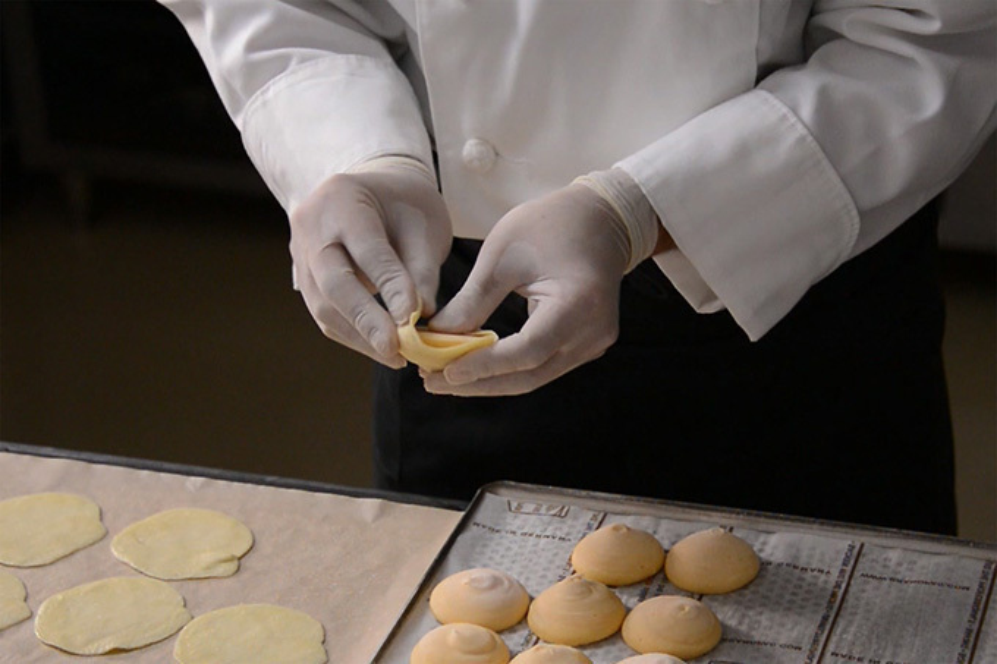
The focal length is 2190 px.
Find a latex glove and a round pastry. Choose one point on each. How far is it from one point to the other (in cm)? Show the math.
Latex glove: pixel (371, 252), depth ≈ 147.8 cm
Round pastry: pixel (110, 616), depth ≈ 150.4 cm
Offset across the image ≈ 30.8 cm
Depth offset = 150.4 − 147.8 = 2.6 cm
Distance = √(offset across the image² + depth offset²) = √(30.8² + 2.6²) = 30.9 cm
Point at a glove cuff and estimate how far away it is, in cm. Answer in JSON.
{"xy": [626, 210], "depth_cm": 151.3}
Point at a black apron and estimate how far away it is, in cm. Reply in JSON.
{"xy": [717, 400], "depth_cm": 167.8}
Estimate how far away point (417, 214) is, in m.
1.536
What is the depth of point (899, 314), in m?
1.677
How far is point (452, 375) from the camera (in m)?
1.448
